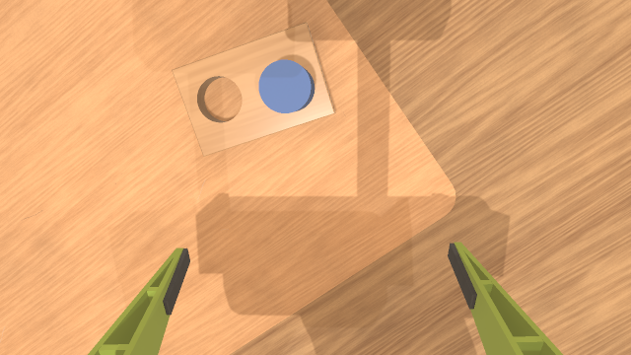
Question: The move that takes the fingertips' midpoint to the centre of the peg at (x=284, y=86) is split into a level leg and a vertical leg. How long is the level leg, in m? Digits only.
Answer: 0.069

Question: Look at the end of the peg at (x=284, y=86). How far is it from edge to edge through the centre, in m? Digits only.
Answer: 0.023

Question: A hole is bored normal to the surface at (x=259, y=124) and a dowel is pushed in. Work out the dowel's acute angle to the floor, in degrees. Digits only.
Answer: 90

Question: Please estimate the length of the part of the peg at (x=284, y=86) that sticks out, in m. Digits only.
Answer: 0.026

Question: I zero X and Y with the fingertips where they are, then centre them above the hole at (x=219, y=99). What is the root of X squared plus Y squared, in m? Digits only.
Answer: 0.081

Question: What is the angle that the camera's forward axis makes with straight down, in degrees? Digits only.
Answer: 11

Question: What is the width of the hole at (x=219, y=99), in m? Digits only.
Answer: 0.023

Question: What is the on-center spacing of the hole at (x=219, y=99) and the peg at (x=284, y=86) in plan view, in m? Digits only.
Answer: 0.037

